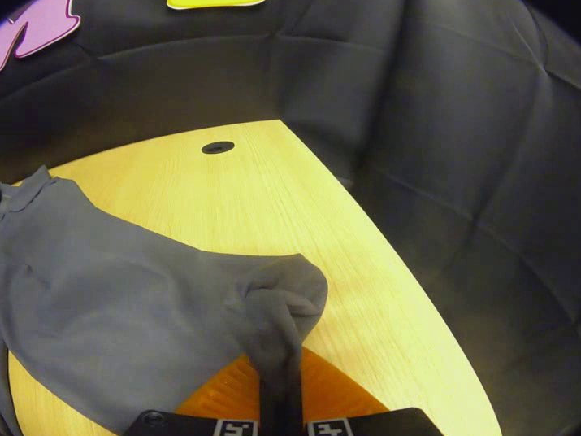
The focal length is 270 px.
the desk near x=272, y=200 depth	255 millimeters
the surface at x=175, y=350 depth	127 millimeters
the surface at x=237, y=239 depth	209 millimeters
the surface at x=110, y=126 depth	397 millimeters
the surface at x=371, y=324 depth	149 millimeters
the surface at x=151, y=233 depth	207 millimeters
